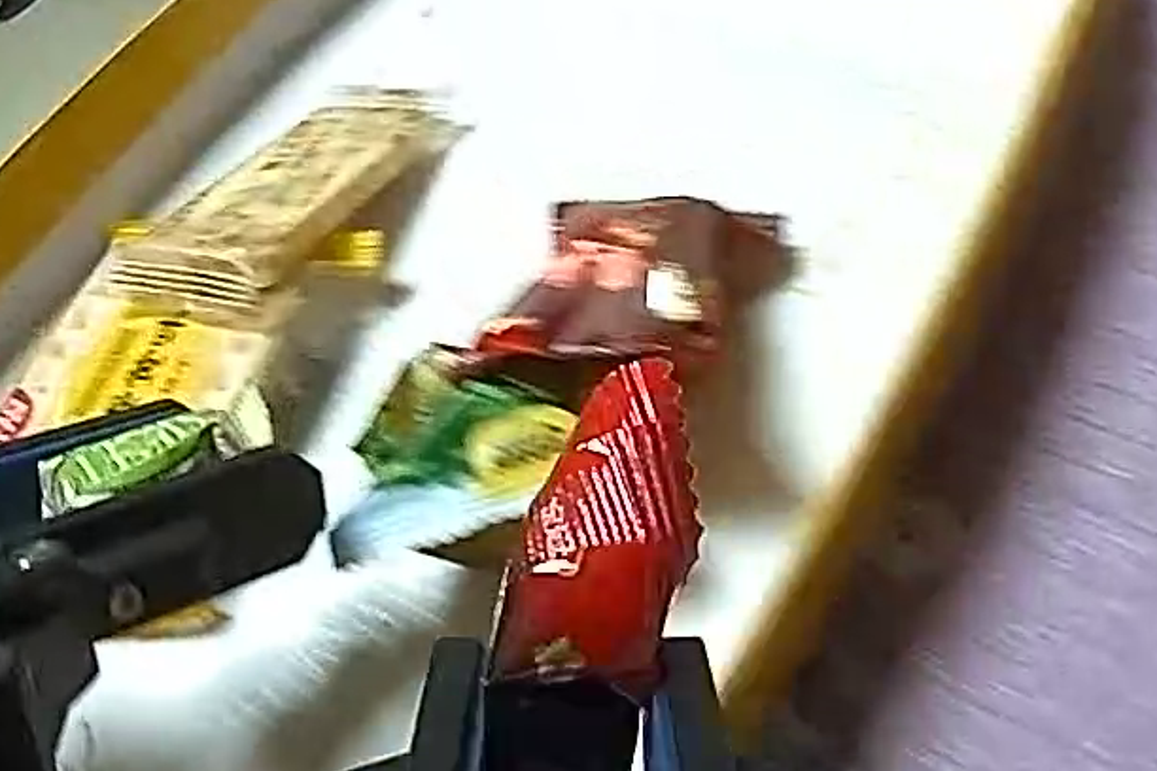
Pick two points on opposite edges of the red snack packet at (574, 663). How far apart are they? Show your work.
Actual size ≈ 1.6 cm
Edge pixels: (494, 642), (653, 684)
Size in pixels = √((653 - 494)² + (684 - 642)²) = 164 px
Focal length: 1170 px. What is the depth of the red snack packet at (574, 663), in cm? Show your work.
Depth = focal length × actual size / size in pixels = 1170 × 1.6 / 164 = 11.4 cm
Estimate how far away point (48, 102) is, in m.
2.025
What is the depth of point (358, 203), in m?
0.265
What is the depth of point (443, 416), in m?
0.194
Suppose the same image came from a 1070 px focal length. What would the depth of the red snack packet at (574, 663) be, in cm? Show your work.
Depth = focal length × actual size / size in pixels = 1070 × 1.6 / 164 = 10.4 cm
